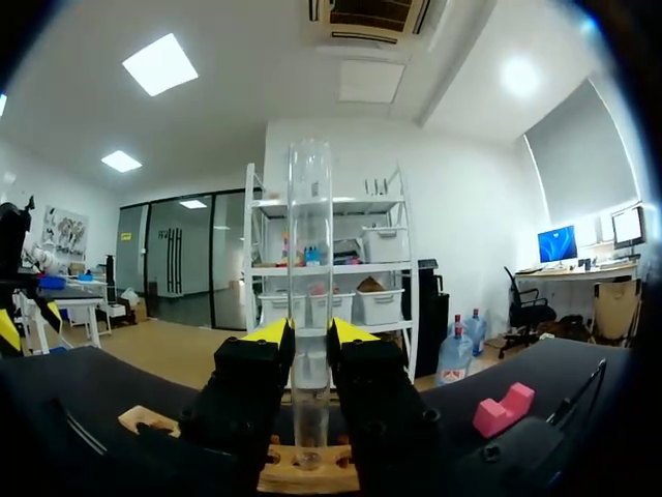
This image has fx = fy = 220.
What's the distance from my viewpoint to point 287,62? Reply in plain English.
It's roughly 4.4 feet from the lens.

How far is point 216,232 to point 434,398? Reply in plain English.
Close to 11.8 feet.

So how far is point 275,100 from point 287,62? Reply in plain English.
Just about 1.7 feet.

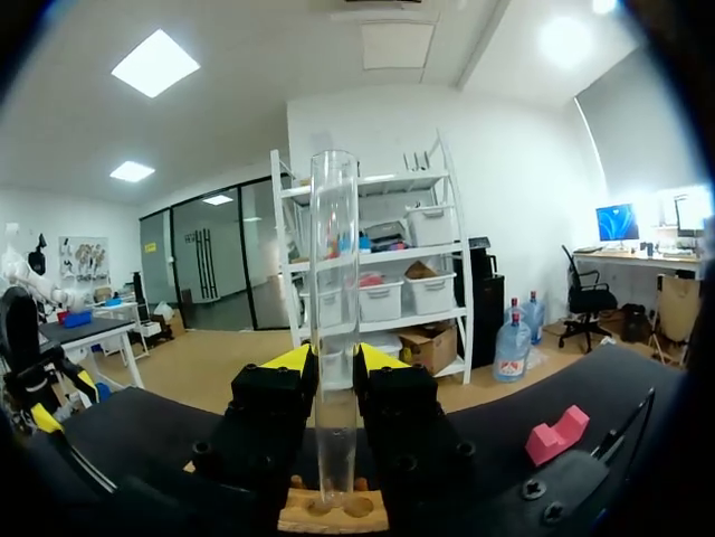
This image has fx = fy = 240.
What's the distance from my viewpoint to point 417,128? Reply in plain English.
It's roughly 5.8 feet from the lens.

How far is point 523,271 to point 417,128? Reply in plain English.
Close to 5.3 feet.

So how far is point 317,133 from point 400,198? Reply in plain English.
Just about 3.0 feet.

